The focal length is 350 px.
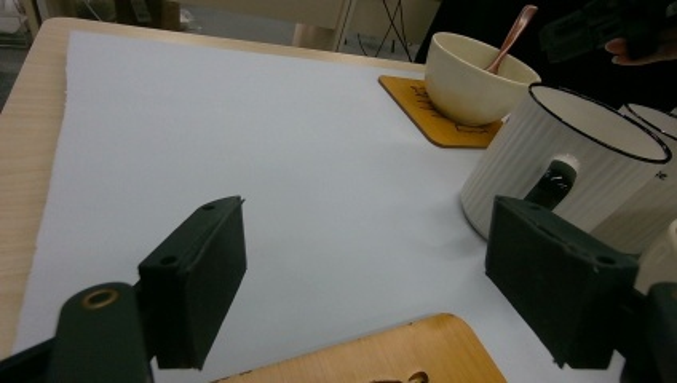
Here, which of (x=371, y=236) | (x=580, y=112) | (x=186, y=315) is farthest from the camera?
(x=580, y=112)

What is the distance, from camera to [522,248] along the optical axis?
0.280 ft

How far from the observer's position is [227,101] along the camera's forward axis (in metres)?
0.290

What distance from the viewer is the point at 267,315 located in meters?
0.165

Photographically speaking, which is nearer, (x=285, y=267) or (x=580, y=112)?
(x=285, y=267)

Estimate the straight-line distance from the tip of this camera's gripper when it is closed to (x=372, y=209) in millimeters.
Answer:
128

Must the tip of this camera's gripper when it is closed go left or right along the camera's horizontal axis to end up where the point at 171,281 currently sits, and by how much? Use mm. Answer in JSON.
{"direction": "left", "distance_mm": 40}

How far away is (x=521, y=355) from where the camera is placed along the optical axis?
18.6cm

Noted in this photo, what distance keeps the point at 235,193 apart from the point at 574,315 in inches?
7.31

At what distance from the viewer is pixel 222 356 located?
14.6 centimetres

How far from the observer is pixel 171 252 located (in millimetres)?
68

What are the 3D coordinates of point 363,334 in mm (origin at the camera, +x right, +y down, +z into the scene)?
(13, 70, 171)

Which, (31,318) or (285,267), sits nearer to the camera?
(31,318)

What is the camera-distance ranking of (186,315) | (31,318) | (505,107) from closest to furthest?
(186,315)
(31,318)
(505,107)

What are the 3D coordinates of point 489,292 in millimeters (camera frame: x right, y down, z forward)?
(94, 62, 213)

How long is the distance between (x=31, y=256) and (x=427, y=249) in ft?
0.712

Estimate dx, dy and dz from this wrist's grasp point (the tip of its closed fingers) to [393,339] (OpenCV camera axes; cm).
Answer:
(1.7, 6.2, 5.0)

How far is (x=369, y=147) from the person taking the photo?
0.299 m

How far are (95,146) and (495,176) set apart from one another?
10.13 inches

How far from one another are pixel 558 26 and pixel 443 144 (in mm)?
175

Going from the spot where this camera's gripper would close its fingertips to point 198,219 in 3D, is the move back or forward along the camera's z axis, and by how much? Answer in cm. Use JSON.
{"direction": "back", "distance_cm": 3.0}

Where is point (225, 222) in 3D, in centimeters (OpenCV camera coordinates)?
(-2.8, 0.8, 8.5)

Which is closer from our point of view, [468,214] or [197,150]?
[197,150]

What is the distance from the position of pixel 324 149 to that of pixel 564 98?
180 mm

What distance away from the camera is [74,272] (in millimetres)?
155

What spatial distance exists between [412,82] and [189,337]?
42.3cm

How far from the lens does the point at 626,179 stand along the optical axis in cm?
18.8
